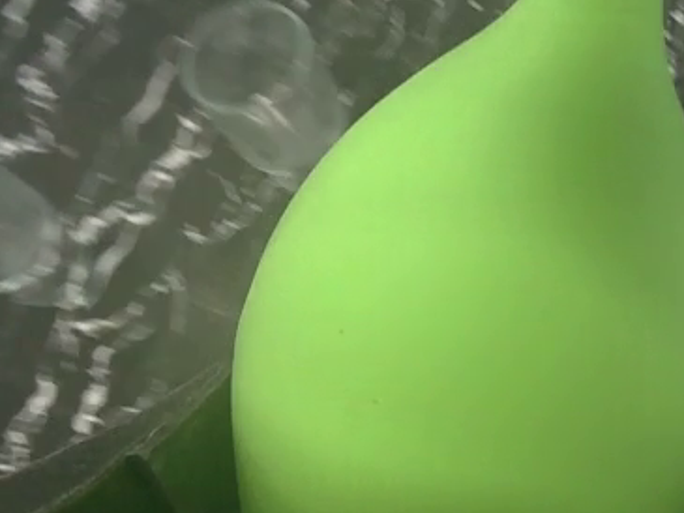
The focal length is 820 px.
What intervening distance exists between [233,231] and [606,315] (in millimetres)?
457

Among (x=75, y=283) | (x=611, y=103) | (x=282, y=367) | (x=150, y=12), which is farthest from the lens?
(x=150, y=12)

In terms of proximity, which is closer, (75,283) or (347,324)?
(347,324)

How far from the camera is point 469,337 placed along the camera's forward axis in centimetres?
8.4

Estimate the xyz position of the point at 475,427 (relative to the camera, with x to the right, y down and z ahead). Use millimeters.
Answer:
(14, 18, 86)

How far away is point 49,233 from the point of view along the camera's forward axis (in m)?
0.54

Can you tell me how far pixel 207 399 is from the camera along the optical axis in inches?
4.90

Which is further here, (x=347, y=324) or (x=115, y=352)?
(x=115, y=352)

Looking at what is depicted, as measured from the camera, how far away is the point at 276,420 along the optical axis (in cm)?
10.1

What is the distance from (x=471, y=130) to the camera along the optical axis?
3.29 inches

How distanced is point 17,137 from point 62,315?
143 mm

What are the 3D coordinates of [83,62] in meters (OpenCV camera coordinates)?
(-0.179, -0.137, 0.614)

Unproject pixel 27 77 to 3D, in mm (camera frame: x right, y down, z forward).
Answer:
(-219, -127, 622)

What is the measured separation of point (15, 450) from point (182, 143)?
0.21 m

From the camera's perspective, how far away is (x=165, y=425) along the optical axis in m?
0.11

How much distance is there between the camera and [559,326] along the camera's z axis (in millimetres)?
82

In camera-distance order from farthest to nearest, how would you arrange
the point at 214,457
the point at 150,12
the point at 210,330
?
1. the point at 150,12
2. the point at 210,330
3. the point at 214,457

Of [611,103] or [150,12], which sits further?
[150,12]

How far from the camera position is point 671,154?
0.272ft

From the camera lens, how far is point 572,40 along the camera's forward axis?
3.07 inches

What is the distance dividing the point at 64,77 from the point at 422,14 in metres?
0.26

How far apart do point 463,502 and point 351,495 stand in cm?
1.3

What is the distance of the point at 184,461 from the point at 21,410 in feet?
1.47
